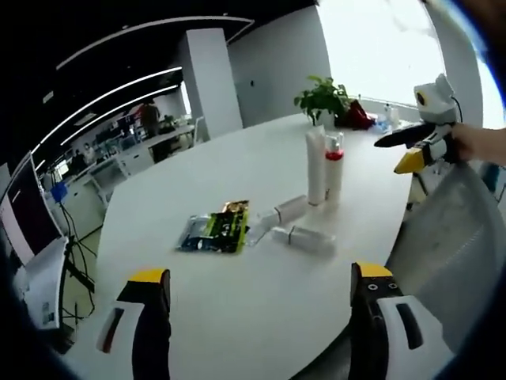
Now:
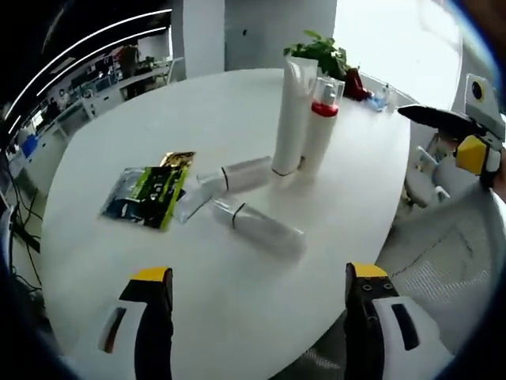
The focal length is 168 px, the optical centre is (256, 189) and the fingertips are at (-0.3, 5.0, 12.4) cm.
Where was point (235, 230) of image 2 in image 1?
[290, 245]
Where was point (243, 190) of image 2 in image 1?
[291, 220]
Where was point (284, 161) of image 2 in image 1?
[315, 196]
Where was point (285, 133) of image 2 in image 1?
[313, 176]
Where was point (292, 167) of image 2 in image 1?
[321, 199]
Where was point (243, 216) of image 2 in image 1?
[295, 234]
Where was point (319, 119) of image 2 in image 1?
[332, 163]
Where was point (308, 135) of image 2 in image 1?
[328, 176]
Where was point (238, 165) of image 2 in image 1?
[285, 204]
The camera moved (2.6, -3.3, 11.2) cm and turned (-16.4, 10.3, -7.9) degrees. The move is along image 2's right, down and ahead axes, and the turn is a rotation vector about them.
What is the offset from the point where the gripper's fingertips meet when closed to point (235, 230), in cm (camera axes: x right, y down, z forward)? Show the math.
Same point in image 1: (290, 245)
Lens distortion: too large to triangulate
Depth by eye ~ 21.0 cm
Right of the camera = (x - centre x) * depth / focal length = (235 - 256) * 21.0 / 168 = -2.6 cm
Down from the camera = (y - centre y) * depth / focal length = (230 - 189) * 21.0 / 168 = 5.1 cm
Offset = (right, down, depth) - fingertips = (-2.6, 5.1, 21.0) - (-0.3, 5.0, 12.4) = (-2.3, 0.1, 8.6) cm
Is that point where the fingertips would close? no
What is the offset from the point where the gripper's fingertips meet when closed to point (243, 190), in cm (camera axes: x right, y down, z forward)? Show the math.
Same point in image 1: (291, 220)
Lens distortion: small
Corrected for the turn = (291, 220) rotated by (16.4, -10.3, 7.9) degrees = (259, 174)
Parallax in x = 259 - 243 = 16 px
Pixels from centre = 259 - 256 = 3 px
Depth = (focal length * move right - pixels from centre * move ahead) / parallax = (168 * 2.6 - 3 * 11.2) / 16 = (436.8 - 33.6) / 16 = 403.2 / 16 = 25.2 cm
Right of the camera = (x - centre x) * depth / focal length = (243 - 256) * 25.2 / 168 = -1.9 cm
Down from the camera = (y - centre y) * depth / focal length = (190 - 189) * 25.2 / 168 = 0.1 cm
Offset = (right, down, depth) - fingertips = (-1.9, 0.1, 25.2) - (-0.3, 5.0, 12.4) = (-1.6, -4.9, 12.8) cm
Is that point where the fingertips would close? no
